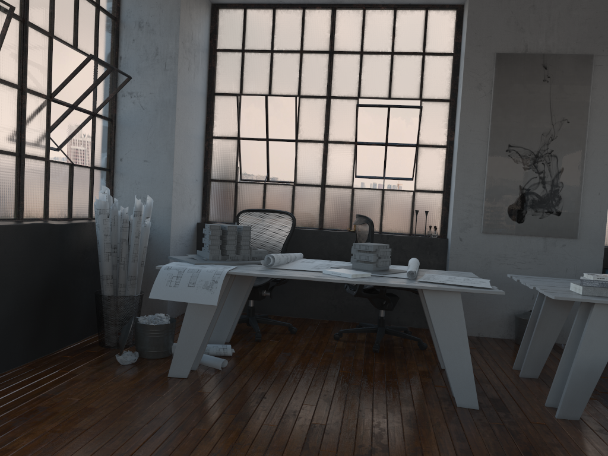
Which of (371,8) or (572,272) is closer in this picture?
(572,272)

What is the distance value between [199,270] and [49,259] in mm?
1170

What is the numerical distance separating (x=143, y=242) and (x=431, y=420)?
2.38 meters

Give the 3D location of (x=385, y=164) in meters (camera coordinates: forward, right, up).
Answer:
(5.48, 0.85, 0.82)

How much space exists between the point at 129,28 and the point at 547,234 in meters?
4.22

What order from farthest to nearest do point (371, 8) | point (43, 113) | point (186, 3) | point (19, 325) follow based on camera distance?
1. point (371, 8)
2. point (186, 3)
3. point (43, 113)
4. point (19, 325)

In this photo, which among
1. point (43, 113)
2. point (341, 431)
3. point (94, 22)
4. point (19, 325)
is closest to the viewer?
point (341, 431)

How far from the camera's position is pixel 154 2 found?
185 inches

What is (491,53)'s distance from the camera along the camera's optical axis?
4.82 meters

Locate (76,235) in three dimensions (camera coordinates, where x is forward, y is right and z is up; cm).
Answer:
(388, -167, 5)

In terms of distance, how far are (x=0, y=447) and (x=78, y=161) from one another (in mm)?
20407

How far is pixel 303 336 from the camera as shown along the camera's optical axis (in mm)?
4545

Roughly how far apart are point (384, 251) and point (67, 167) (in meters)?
2.57

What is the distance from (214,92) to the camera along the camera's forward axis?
5519mm

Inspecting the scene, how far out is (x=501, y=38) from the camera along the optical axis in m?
4.80

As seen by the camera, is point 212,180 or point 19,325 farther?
point 212,180

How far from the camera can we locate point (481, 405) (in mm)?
3103

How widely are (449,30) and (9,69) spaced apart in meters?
3.89

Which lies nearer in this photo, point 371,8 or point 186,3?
point 186,3

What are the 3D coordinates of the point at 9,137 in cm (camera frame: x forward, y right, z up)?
(350, -195, 70)

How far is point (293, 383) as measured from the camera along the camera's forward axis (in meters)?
3.29

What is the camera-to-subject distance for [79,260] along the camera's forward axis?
3.93 m

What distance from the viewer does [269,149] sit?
551 cm
